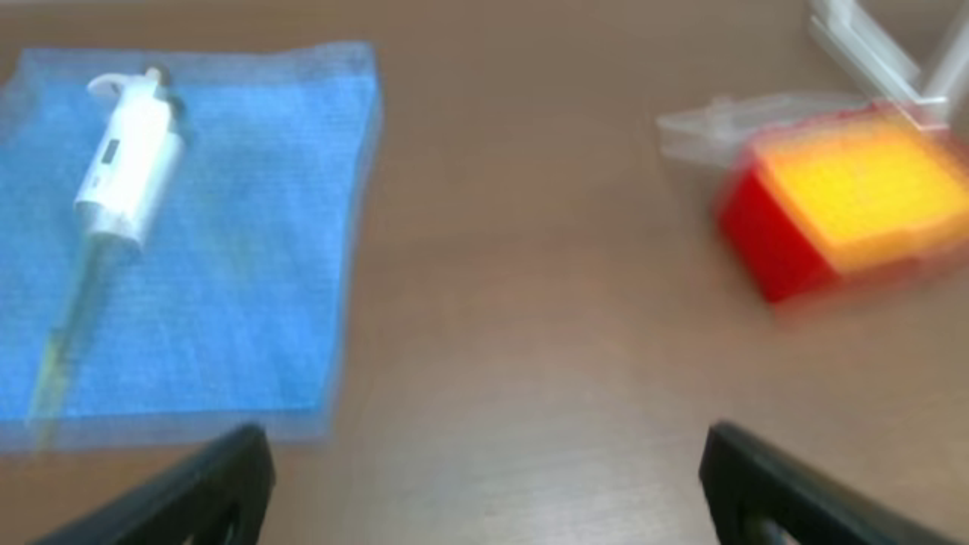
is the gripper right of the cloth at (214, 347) Yes.
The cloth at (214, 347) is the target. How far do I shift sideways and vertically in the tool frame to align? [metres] 0.158 meters to the left, 0.087 meters down.
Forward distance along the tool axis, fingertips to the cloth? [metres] 0.149 meters.
